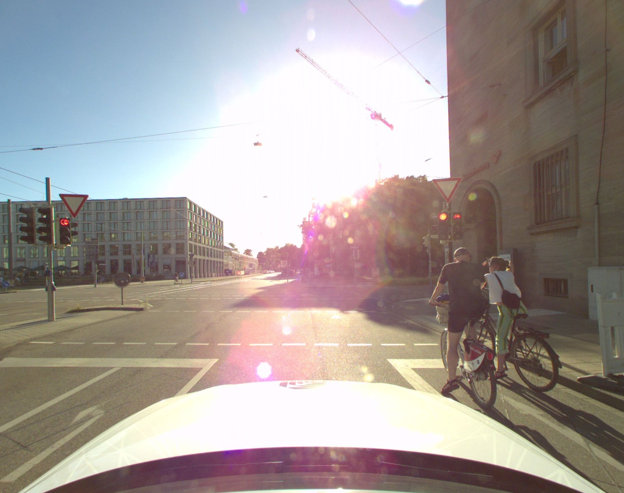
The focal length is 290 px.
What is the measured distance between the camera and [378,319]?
9329 millimetres

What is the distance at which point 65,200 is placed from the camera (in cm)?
890

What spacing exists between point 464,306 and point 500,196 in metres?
9.64

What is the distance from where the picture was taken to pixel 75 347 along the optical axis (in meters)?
5.70

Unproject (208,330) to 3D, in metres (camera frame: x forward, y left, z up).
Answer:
(7.46, 2.74, -2.20)

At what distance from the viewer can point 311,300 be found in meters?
15.1

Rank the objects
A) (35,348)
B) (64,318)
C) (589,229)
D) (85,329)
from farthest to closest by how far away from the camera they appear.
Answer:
(64,318) → (589,229) → (85,329) → (35,348)

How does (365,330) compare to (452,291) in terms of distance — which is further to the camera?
(365,330)

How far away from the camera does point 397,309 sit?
11.5 meters

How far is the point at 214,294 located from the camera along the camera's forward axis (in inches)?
737

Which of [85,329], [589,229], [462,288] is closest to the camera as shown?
[462,288]

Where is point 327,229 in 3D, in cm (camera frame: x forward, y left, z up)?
(4482, -229, 243)

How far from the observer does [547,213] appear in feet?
30.4

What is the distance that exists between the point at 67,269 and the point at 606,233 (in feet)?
333

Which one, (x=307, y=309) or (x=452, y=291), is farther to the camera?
(x=307, y=309)

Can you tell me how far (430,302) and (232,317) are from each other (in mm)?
7021

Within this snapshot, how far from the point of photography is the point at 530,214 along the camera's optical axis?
9929mm

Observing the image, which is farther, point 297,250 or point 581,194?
point 297,250

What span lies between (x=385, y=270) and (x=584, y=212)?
6585cm

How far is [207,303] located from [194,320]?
4.87 m

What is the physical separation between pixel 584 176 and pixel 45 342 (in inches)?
541

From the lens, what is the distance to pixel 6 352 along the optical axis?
208 inches

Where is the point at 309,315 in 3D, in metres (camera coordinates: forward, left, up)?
(10.26, 0.10, -2.43)
